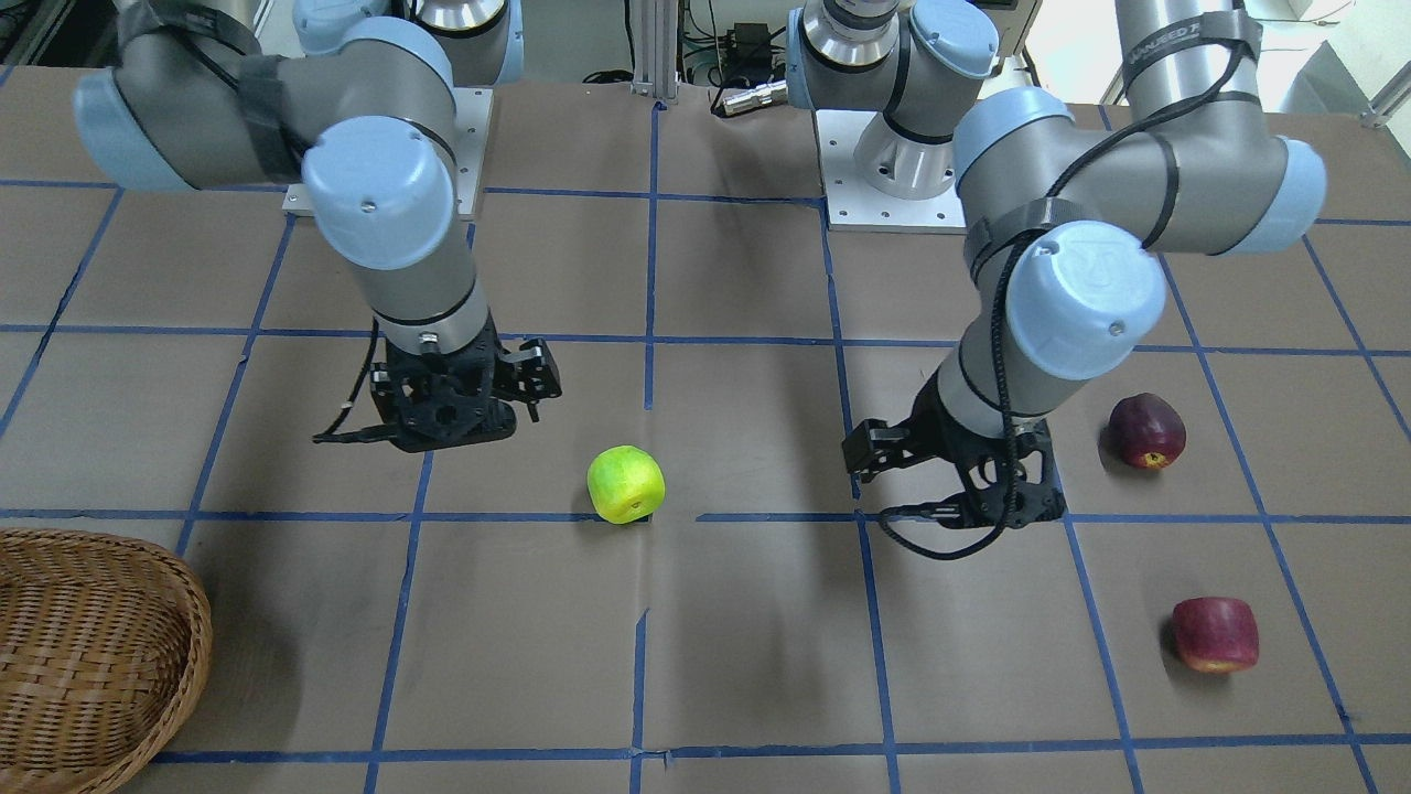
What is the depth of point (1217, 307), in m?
1.040
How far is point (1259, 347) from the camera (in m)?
1.007
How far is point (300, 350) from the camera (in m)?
0.940
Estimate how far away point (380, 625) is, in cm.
78.2
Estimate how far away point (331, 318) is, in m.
0.957
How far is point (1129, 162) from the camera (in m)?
0.462
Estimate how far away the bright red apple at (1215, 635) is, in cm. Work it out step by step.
Real size ≈ 7.3 cm
Edge pixels: (1215, 598), (1215, 672)
Size in the image = 672 - 598 = 74 px
Focal length ≈ 770 px
Depth = focal length * real size / size in the image = 770 * 7.3 / 74 = 76.0 cm
